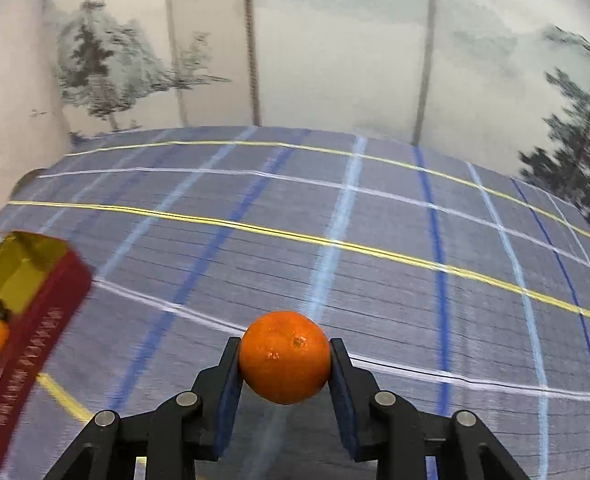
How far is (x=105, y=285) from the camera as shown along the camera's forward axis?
0.216 m

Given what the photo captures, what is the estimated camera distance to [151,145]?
0.492 metres

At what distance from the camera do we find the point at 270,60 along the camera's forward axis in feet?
2.308

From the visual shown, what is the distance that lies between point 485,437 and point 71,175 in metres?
0.675

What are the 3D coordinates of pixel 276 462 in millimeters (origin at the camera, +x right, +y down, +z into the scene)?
(-9, 122, 119)

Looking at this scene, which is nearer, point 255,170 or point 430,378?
point 430,378

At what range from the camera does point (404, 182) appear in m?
0.354

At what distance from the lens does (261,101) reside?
0.798 metres

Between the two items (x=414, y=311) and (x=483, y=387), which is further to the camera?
(x=414, y=311)

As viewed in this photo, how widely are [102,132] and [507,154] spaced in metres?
1.852

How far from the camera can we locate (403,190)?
1.099 ft

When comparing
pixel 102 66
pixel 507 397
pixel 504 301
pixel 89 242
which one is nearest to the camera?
pixel 507 397

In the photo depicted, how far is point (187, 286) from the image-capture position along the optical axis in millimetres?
217

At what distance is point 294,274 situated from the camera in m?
0.227

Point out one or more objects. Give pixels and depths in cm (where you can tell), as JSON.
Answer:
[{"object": "blue checked cloth", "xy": [377, 262], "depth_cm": 23.8}, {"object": "box", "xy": [27, 330]}]

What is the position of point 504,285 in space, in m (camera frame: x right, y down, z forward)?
(0.208, 0.037, 0.216)

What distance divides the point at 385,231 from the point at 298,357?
0.205 m

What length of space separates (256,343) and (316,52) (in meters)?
0.805
